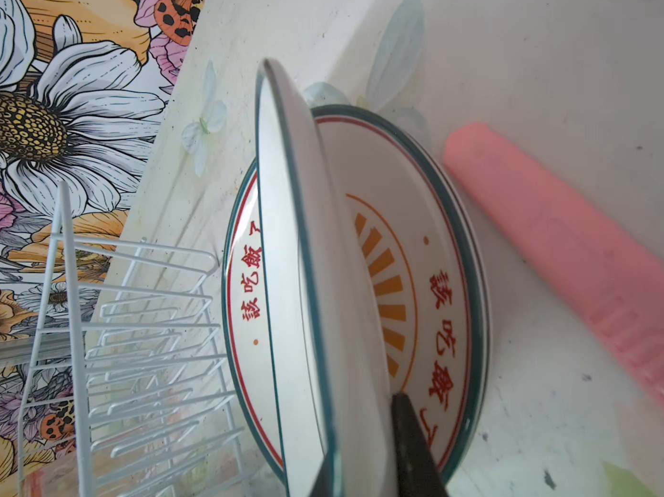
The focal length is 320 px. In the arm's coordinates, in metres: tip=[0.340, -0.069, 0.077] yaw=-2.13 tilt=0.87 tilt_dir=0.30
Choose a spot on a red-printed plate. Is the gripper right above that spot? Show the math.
Red-printed plate: at (423, 273)
Where the gripper would land: (444, 371)
Gap right in the picture ≈ -0.013 m
Gap up in the picture ≈ 0.034 m
Picture right, in the arm's axes = (cos(yaw), sin(yaw)) = (cos(-2.13), sin(-2.13)) = (-0.531, -0.848)
Picture up, in the arm's axes = (-sin(yaw), cos(yaw)) = (0.848, -0.531)
Move = gap right × picture right + gap up × picture up = -0.013 × (-0.531, -0.848) + 0.034 × (0.848, -0.531) = (0.036, -0.007) m
New position = tip + move = (0.340, -0.069) + (0.036, -0.007) = (0.376, -0.076) m
Distance to move = √(0.036² + (-0.007)²) = 0.037 m
Lined up (within 0.02 m)? 0.037 ≥ 0.02, so no
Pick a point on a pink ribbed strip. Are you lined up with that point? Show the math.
Pink ribbed strip: at (622, 297)
Where the gripper would land: (444, 371)
Gap right in the picture ≈ 0.056 m
Gap up in the picture ≈ 0.030 m
Picture right, in the arm's axes = (cos(yaw), sin(yaw)) = (cos(-2.13), sin(-2.13)) = (-0.531, -0.848)
Picture up, in the arm's axes = (-sin(yaw), cos(yaw)) = (0.848, -0.531)
Move = gap right × picture right + gap up × picture up = 0.056 × (-0.531, -0.848) + 0.030 × (0.848, -0.531) = (-0.004, -0.063) m
New position = tip + move = (0.340, -0.069) + (-0.004, -0.063) = (0.336, -0.132) m
Distance to move = √((-0.004)² + (-0.063)²) = 0.063 m
Lined up (within 0.02 m)? 0.063 ≥ 0.02, so no
